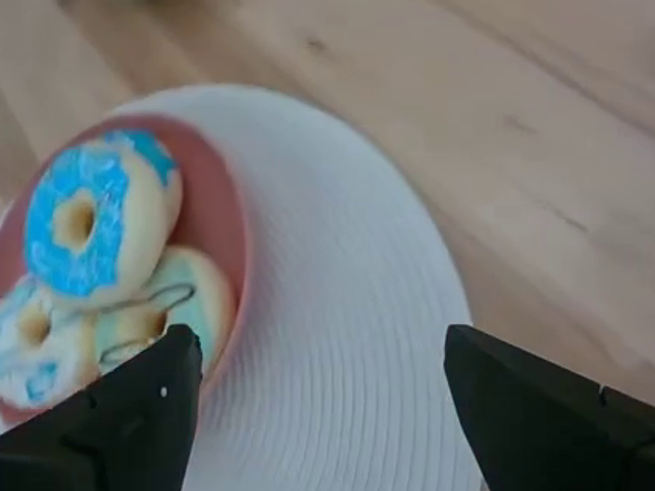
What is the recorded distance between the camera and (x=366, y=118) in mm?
268

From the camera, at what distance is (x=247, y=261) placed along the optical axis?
23.1cm

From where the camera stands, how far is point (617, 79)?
9.03 inches

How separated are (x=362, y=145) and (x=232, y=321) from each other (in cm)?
11.1

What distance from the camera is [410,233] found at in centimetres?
24.0

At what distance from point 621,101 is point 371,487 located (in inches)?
7.72

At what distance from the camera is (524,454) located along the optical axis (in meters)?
0.08

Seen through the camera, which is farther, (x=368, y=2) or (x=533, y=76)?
(x=368, y=2)

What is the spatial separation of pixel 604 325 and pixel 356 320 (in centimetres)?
10.0

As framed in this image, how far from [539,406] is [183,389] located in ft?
0.19

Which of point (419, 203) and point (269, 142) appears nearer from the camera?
point (419, 203)

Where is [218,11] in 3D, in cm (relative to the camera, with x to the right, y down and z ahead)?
(-7.2, -15.4, 32.8)

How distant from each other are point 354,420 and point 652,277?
0.13m

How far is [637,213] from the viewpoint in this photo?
21.3 cm

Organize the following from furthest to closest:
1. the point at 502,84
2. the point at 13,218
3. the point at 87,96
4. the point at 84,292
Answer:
the point at 87,96 → the point at 13,218 → the point at 502,84 → the point at 84,292

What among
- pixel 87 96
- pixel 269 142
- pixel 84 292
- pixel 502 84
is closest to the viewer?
pixel 84 292

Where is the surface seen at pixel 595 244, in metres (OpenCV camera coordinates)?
(0.108, 0.000, 0.215)

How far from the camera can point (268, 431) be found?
0.788 feet

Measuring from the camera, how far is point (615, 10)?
0.24 metres

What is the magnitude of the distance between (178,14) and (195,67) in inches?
1.98

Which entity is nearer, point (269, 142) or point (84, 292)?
point (84, 292)

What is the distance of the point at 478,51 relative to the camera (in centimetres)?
25.6

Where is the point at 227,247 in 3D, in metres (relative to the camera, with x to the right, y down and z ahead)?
(-0.050, 0.001, 0.248)
